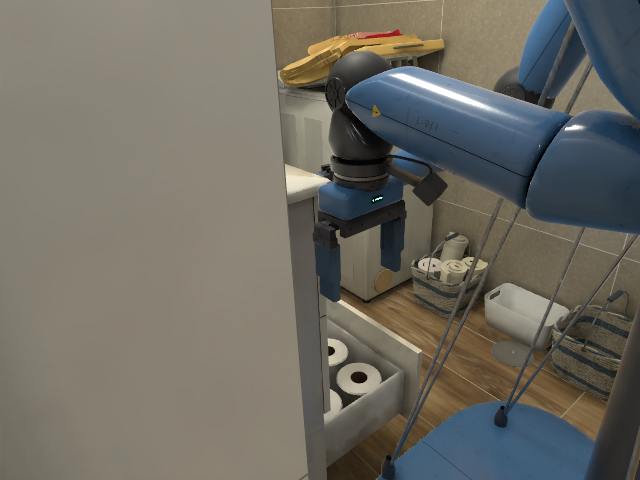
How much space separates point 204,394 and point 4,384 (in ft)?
0.344

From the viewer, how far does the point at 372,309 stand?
1838 mm

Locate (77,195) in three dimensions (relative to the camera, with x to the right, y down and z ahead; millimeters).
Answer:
(-103, -19, 193)

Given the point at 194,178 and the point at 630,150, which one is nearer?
the point at 194,178

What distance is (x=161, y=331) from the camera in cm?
24.0

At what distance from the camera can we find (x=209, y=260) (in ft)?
0.802

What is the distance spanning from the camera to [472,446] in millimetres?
927

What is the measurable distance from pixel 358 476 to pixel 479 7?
150.0 cm

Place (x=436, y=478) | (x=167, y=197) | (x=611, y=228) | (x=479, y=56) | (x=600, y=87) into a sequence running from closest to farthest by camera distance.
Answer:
(x=167, y=197) → (x=611, y=228) → (x=436, y=478) → (x=600, y=87) → (x=479, y=56)

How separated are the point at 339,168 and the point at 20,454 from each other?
36.5 cm

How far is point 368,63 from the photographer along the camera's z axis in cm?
44.1

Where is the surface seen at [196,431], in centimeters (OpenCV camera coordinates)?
(-7.6, 11.7, 27.8)

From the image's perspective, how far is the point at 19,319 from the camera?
19.4 cm

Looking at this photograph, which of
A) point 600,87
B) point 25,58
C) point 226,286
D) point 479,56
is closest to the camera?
point 25,58

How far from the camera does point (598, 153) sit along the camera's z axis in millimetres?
282

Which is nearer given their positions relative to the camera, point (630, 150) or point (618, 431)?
point (630, 150)

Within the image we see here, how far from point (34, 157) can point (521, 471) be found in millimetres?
979

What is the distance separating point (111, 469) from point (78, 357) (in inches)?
3.01

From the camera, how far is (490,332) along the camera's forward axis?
167.6 centimetres

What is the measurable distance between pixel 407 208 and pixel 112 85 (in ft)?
5.538

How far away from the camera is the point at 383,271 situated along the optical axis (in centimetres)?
184.1

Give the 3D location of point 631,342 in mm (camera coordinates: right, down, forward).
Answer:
(332, 109, 484)

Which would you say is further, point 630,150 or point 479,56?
point 479,56
